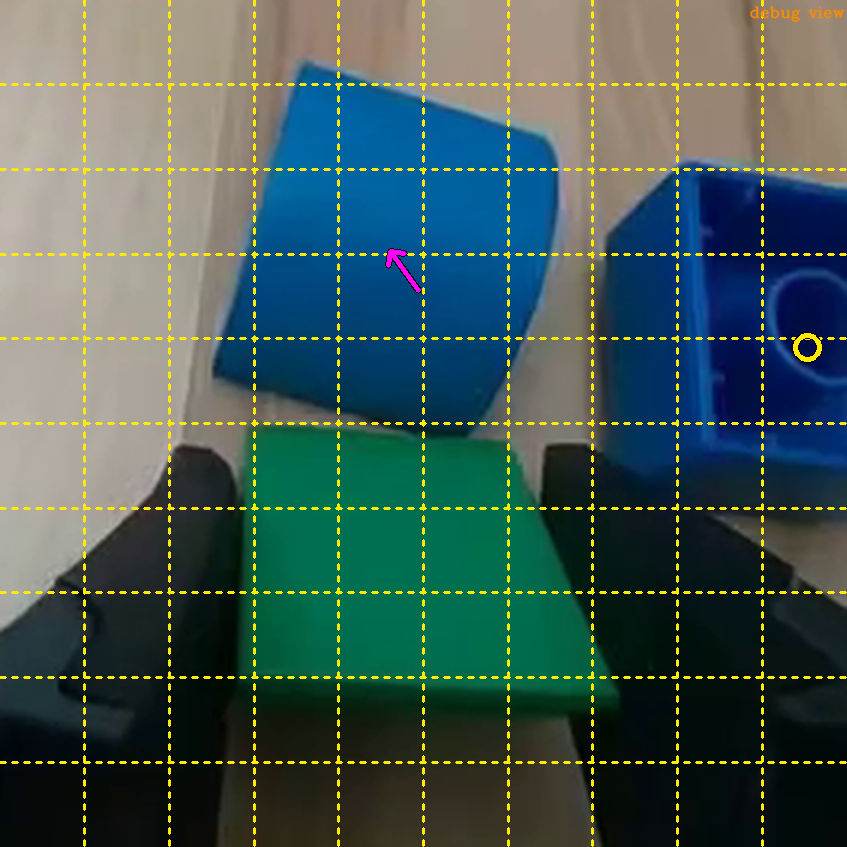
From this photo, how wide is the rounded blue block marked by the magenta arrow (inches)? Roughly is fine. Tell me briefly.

Probably around 1 in.

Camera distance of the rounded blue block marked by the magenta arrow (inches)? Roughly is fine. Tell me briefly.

Roughly 4 in from the viewpoint.

